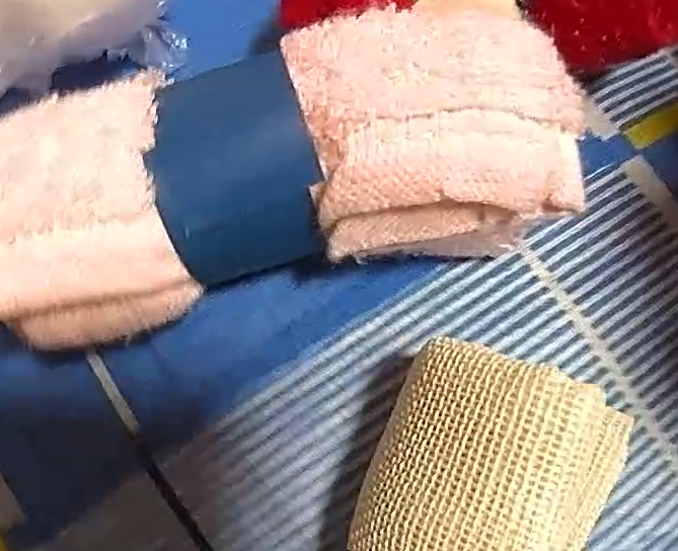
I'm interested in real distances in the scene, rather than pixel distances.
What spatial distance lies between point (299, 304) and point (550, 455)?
5.5cm

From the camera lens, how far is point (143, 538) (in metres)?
0.104

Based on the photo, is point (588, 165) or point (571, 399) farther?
point (588, 165)

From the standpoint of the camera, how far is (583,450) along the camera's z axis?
87 millimetres

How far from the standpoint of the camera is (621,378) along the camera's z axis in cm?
11.1

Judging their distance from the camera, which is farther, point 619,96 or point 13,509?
point 619,96

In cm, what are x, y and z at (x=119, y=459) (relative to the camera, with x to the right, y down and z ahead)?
(-4.2, 3.3, 10.9)

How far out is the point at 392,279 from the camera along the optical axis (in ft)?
0.393

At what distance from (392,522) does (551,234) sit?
2.61 inches

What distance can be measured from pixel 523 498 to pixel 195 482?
5.9cm

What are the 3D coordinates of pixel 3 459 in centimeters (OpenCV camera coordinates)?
(-6.9, 3.3, 10.9)

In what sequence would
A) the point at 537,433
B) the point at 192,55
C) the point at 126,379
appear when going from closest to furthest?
the point at 537,433 → the point at 126,379 → the point at 192,55

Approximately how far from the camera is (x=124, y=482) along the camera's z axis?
0.352 ft

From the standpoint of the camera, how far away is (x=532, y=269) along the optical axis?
0.392 feet

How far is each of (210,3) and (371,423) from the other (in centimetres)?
10.9

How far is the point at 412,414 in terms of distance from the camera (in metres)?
0.099

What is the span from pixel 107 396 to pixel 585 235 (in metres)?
0.100

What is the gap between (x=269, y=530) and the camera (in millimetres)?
105

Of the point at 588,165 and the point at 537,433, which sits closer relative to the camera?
the point at 537,433

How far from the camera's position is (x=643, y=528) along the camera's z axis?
101mm

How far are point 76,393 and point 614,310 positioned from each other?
0.107 meters

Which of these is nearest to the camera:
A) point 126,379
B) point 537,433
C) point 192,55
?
point 537,433

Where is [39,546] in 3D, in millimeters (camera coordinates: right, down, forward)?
(-60, 49, 103)
